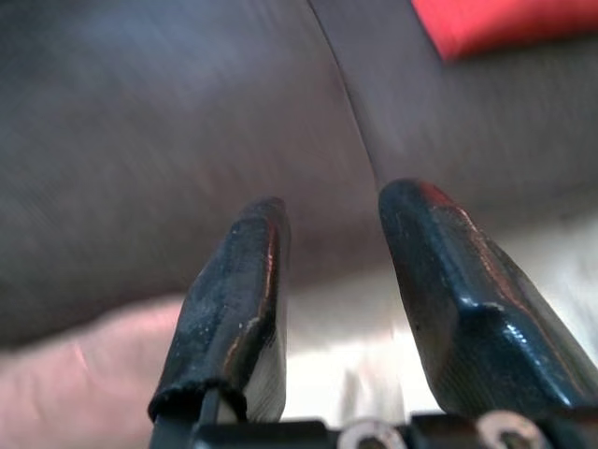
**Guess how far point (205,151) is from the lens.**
Roughly 41.0 cm.

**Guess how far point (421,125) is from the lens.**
Roughly 45.2 cm.

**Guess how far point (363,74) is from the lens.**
Roughly 48.1 cm.

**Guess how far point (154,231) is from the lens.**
Roughly 40.2 cm.

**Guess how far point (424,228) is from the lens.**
Roughly 6.8 cm.

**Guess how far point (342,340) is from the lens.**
Roughly 74.7 cm.

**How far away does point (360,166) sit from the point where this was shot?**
Roughly 44.7 cm.

